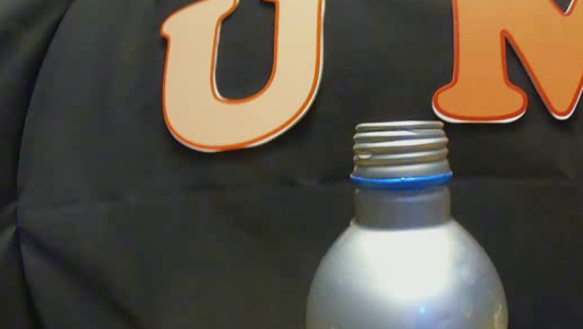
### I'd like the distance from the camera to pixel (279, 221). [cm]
Its depth is about 43.9cm.

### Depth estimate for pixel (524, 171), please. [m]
It's about 0.353m away.

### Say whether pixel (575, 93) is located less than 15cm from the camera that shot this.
no

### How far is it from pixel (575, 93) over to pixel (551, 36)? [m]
It comes to 0.091m.

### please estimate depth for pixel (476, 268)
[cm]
8.1cm.

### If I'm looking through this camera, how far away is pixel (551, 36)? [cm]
Close to 34.5cm.

